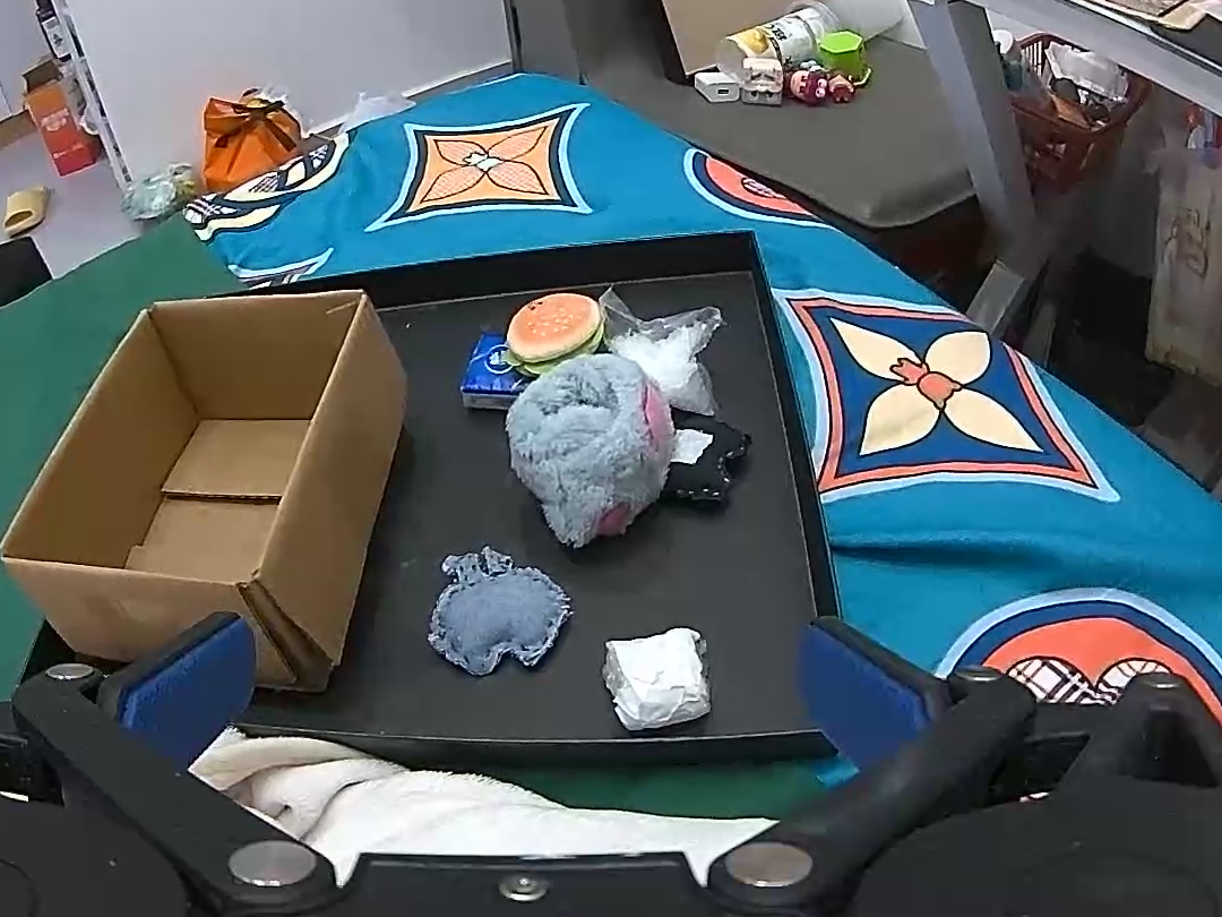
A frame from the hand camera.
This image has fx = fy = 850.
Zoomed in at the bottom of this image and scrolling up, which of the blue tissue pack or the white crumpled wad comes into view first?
the white crumpled wad
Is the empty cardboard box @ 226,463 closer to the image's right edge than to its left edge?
no
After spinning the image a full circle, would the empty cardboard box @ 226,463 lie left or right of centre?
left
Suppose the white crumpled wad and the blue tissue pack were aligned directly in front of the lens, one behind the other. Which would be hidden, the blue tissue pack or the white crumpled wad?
the blue tissue pack
